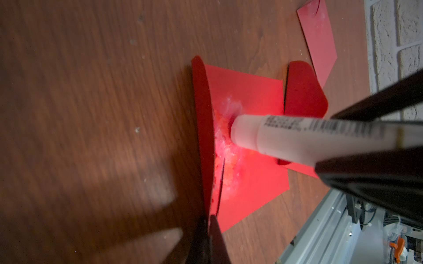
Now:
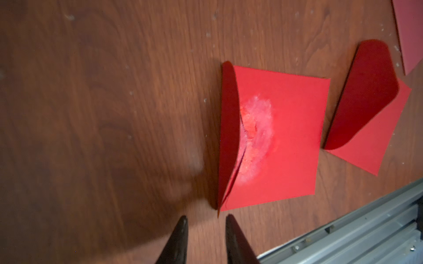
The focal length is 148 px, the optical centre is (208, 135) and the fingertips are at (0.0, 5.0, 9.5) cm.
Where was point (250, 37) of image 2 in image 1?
[190, 50]
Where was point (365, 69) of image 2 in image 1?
[298, 86]
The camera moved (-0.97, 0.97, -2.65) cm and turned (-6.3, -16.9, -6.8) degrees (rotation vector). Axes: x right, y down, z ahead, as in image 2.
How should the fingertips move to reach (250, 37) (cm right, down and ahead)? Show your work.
Match in image 1: (190, 50)
Lens distortion: small, but non-square pixels can throw off triangulation
Depth ~ 11.5 cm
Right of the camera ~ 3.3 cm
Down from the camera ~ -7.2 cm
Offset = (right, down, depth) - fingertips = (3.3, -7.2, 11.5) - (0.0, 5.0, 9.5) = (3.3, -12.2, 2.0) cm
Between the fingers? no
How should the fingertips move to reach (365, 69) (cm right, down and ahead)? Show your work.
Match in image 1: (298, 86)
Lens distortion: small
Corrected for the turn = (298, 86) rotated by (6.3, 16.9, 6.8) degrees = (390, 67)
Parallax in x = 390 - 365 = 25 px
Pixels from centre = 390 - 208 = 182 px
Depth = (focal length * move right - pixels from centre * move ahead) / parallax = (148 * (-0.97) - 182 * (-2.65)) / 25 = (-143.56 - (-482.3)) / 25 = 338.74 / 25 = 13.5 cm
Right of the camera ~ 14.3 cm
Down from the camera ~ -5.7 cm
Offset = (right, down, depth) - fingertips = (14.3, -5.7, 13.5) - (0.0, 5.0, 9.5) = (14.3, -10.7, 4.0) cm
Between the fingers? no
